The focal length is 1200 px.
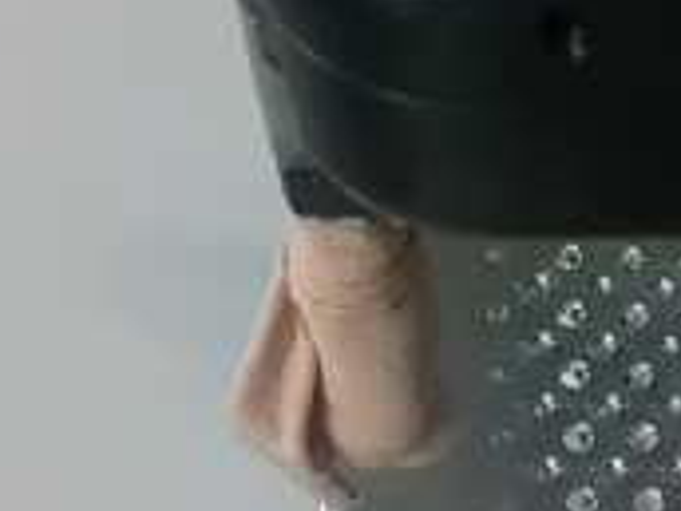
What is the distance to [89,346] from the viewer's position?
1.224 feet

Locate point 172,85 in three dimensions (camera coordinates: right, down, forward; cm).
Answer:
(-5.4, -5.6, 41.7)

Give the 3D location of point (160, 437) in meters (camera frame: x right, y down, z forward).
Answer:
(-0.052, 0.053, 0.360)

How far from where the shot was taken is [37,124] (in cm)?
40.9

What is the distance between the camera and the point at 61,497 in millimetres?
352

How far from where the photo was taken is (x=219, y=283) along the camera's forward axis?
38.2cm

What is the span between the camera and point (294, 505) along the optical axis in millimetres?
348

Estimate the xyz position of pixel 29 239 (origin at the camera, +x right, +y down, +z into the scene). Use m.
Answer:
(-0.093, -0.004, 0.390)

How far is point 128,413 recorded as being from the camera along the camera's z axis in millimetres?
363

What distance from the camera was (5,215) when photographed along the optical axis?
39.3 cm

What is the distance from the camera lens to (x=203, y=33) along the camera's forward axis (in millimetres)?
427

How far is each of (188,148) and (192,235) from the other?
0.032 metres

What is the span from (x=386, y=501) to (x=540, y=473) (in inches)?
1.82

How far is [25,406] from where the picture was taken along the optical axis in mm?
365
